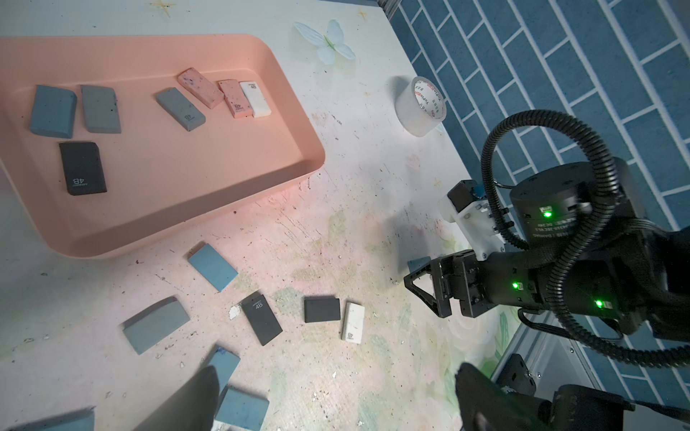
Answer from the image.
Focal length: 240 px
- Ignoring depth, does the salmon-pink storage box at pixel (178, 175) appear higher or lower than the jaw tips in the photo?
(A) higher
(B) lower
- A
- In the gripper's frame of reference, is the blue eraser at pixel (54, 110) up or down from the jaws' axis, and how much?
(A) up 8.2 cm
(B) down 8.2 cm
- A
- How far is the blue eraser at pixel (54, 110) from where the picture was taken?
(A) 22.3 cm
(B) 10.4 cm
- A
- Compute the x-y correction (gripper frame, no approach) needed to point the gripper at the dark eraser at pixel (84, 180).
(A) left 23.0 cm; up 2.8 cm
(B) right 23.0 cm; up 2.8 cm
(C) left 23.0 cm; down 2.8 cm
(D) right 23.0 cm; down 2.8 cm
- A
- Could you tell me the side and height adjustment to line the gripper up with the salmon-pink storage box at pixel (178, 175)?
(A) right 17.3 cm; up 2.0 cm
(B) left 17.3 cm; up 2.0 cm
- B
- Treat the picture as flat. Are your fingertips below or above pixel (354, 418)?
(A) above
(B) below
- A
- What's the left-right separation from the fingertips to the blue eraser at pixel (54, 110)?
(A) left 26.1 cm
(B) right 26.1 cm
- A
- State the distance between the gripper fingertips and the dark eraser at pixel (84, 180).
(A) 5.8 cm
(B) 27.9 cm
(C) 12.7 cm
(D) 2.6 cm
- B
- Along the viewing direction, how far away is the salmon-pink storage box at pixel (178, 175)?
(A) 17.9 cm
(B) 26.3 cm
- B
